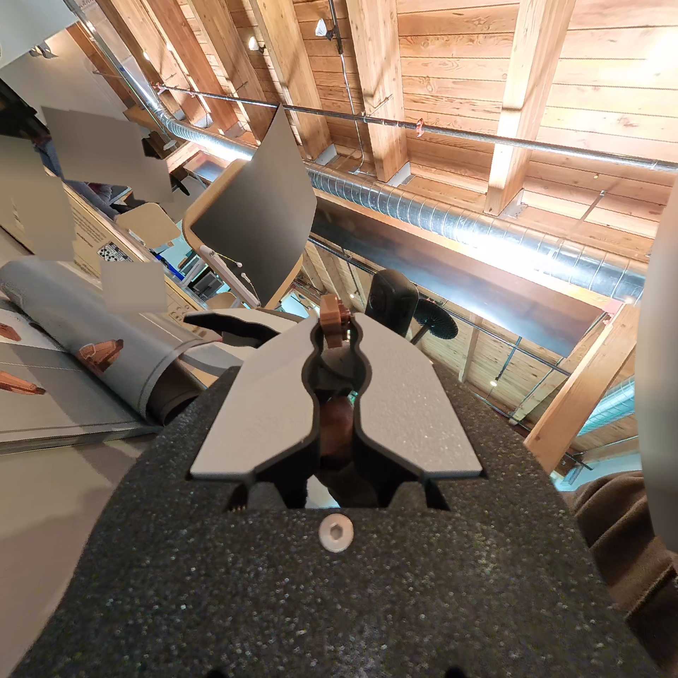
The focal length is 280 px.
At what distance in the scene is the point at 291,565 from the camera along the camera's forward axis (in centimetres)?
4.6

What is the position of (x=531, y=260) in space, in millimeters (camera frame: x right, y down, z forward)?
(1369, -562, 2026)

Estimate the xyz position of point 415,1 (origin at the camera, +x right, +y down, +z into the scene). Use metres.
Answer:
(0.556, -2.441, 2.060)

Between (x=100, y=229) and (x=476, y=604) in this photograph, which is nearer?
(x=476, y=604)

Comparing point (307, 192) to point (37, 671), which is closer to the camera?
point (37, 671)

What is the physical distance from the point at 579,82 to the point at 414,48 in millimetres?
1264

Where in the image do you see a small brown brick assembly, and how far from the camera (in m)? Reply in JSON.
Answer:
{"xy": [329, 316], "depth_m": 0.119}

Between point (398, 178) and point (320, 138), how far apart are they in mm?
1283

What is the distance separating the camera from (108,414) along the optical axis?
0.18m

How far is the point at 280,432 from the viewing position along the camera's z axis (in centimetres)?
7.2

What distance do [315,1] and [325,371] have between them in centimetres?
385.7

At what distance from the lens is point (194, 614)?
41 millimetres

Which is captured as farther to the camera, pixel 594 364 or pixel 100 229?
pixel 594 364

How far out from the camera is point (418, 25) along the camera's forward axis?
2.15 metres

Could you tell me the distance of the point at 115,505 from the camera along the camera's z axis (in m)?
0.06

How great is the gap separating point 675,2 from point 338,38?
2318mm

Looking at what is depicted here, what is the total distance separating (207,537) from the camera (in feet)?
0.16

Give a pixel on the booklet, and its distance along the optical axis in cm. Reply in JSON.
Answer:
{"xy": [55, 396], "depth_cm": 15.5}

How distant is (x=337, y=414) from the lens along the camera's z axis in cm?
24.2
